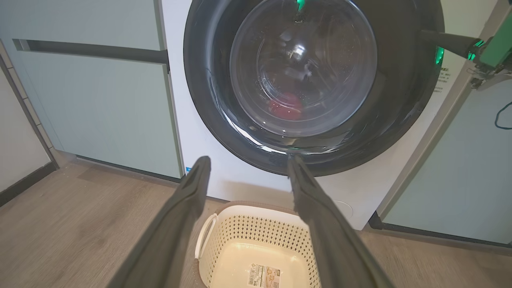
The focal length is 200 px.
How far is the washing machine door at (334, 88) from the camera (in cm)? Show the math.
Physical size: about 47.3 cm
Opposite edges: (189, 88), (433, 88)
Size in pixels = 433 - 189 = 244 px
Distance = focal length * physical size / size in pixels = 200 * 47.3 / 244 = 38.8 cm
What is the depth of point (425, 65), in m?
0.319
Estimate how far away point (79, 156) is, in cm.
79.2
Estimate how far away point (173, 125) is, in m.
0.562
